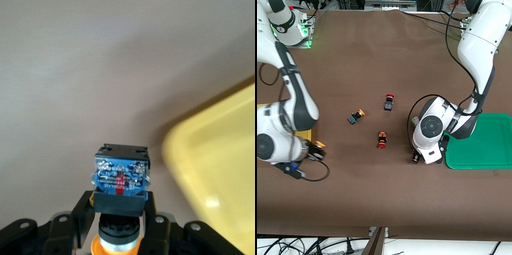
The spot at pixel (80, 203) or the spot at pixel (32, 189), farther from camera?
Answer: The spot at pixel (32, 189).
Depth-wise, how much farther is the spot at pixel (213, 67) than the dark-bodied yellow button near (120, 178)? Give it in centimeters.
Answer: 8.5 cm.
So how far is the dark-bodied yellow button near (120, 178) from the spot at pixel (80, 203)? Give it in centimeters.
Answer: 3.4 cm.
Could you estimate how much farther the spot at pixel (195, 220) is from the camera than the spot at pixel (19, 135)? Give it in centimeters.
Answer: 3.8 cm.
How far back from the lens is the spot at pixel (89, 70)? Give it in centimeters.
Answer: 22.3 cm.
